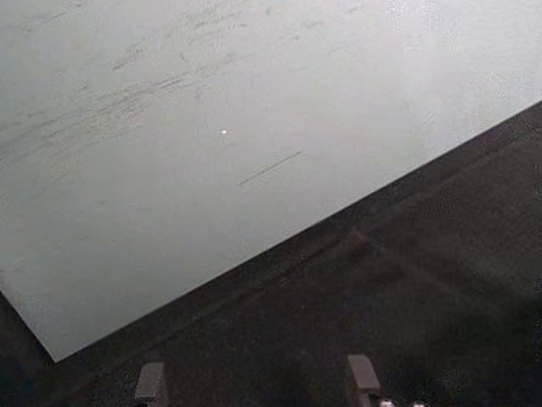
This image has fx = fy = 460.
Relative to the camera, the spot at (461, 120) sits at a depth of 0.903 m.
The spot at (489, 225) appears at a camera distance of 0.381 m.
Seen from the camera, the spot at (370, 136) lies at a depth of 0.828 m.
Looking through the camera, the spot at (499, 72) is about 0.903 m away.
